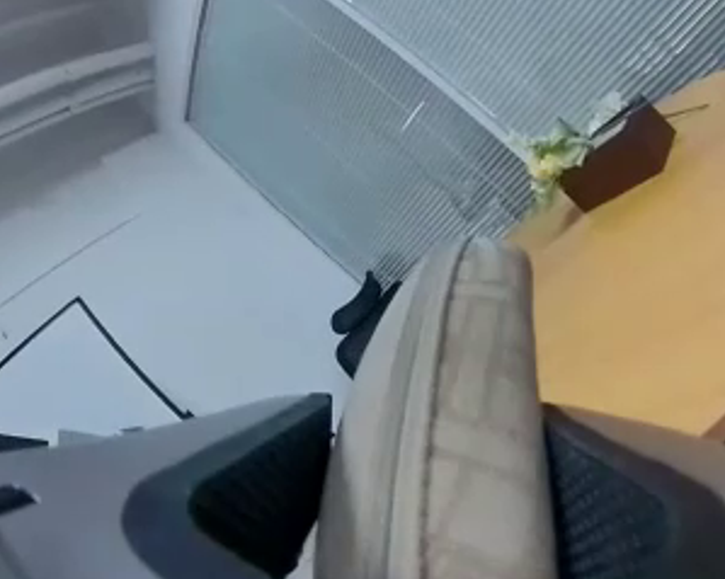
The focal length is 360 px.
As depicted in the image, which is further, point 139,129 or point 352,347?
point 139,129

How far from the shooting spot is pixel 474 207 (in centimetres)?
123.2

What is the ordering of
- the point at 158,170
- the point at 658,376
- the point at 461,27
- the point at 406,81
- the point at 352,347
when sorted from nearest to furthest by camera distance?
1. the point at 658,376
2. the point at 461,27
3. the point at 406,81
4. the point at 352,347
5. the point at 158,170

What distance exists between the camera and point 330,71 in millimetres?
1198

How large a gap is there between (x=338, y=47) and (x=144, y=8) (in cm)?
129.5

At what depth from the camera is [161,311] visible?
63.40 inches

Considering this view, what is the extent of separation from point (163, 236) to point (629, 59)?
2.01 metres

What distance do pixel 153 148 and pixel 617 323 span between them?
7.632ft

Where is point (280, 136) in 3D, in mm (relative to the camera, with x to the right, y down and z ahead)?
(-383, -664, 1539)

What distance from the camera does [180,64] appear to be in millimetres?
1578

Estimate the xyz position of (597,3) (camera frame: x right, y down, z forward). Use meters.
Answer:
(0.571, -0.703, 0.618)

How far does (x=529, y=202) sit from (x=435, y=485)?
3.936 ft

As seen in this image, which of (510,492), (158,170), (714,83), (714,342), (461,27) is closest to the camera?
(510,492)

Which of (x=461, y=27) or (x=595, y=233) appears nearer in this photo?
(x=595, y=233)

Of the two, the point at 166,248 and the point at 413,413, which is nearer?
the point at 413,413

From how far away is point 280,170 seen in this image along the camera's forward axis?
1.67m

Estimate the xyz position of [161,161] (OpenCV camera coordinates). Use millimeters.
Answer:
(-1158, -679, 1907)

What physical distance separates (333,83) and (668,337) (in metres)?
1.32

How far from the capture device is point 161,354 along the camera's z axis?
1539 mm

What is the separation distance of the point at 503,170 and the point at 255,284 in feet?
4.04

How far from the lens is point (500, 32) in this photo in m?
0.81

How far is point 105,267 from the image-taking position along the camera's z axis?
161.0 cm

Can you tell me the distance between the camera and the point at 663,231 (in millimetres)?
352
